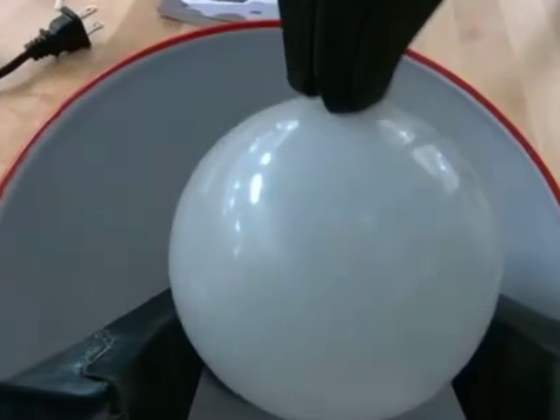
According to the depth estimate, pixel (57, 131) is 10 centimetres from the camera.
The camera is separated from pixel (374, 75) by 6 centimetres.
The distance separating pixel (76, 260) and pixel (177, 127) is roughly 4 centimetres.
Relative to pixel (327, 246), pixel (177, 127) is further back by 5 centimetres.
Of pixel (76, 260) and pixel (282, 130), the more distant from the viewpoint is pixel (76, 260).
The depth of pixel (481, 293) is 7 centimetres.
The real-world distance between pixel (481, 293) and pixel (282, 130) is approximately 4 centimetres.
